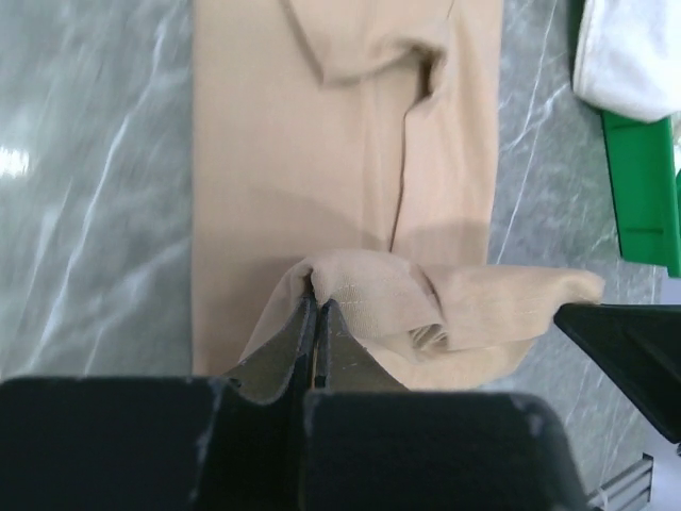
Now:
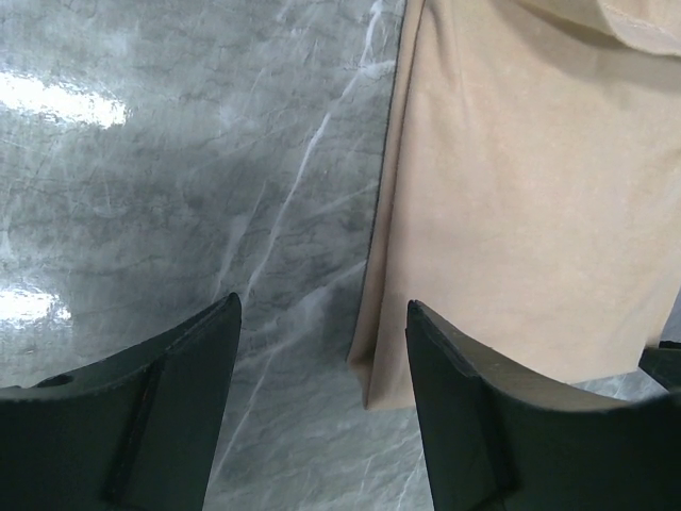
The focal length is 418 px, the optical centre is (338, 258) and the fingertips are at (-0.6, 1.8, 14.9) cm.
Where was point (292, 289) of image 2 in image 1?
[112, 269]
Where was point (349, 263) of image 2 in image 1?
[169, 242]
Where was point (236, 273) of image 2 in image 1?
[53, 257]
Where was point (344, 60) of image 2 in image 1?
[136, 72]
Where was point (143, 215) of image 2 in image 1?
out of view
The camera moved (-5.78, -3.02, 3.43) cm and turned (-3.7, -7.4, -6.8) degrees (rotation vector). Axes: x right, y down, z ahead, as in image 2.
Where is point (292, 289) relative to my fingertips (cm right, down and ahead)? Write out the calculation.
Same point in image 1: (112, 269)
Lens distortion: small
With the camera's turn undone = (112, 269) rotated by (3.7, 7.4, 6.8) degrees = (179, 220)
Shift in x = 179 - 292 = -113 px
Pixels from centre = 179 - 338 = -159 px
Depth = (focal length * move right - pixels from centre * move ahead) / shift = (418 * (-5.78) - (-159) * 3.43) / (-113) = (-2416.04 - (-545.37)) / (-113) = -1870.67 / (-113) = 16.6 cm
Right of the camera = (x - centre x) * depth / focal length = (292 - 338) * 16.6 / 418 = -1.8 cm
Down from the camera = (y - centre y) * depth / focal length = (289 - 258) * 16.6 / 418 = 1.2 cm
Offset = (right, down, depth) - fingertips = (-1.8, 1.2, 16.6) - (-0.6, 1.8, 14.9) = (-1.2, -0.6, 1.7) cm
Would closing now pinch that exact spot? maybe
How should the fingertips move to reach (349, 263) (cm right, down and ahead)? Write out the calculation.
Same point in image 1: (169, 242)
Lens distortion: small
With the camera's turn undone = (169, 242) rotated by (3.7, 7.4, 6.8) degrees = (233, 200)
Shift in x = 233 - 349 = -116 px
Pixels from centre = 233 - 338 = -105 px
Depth = (focal length * move right - pixels from centre * move ahead) / shift = (418 * (-5.78) - (-105) * 3.43) / (-116) = (-2416.04 - (-360.15)) / (-116) = -2055.89 / (-116) = 17.7 cm
Right of the camera = (x - centre x) * depth / focal length = (349 - 338) * 17.7 / 418 = 0.5 cm
Down from the camera = (y - centre y) * depth / focal length = (263 - 258) * 17.7 / 418 = 0.2 cm
Offset = (right, down, depth) - fingertips = (0.5, 0.2, 17.7) - (-0.6, 1.8, 14.9) = (1.1, -1.6, 2.8) cm
Would closing now pinch that exact spot? no
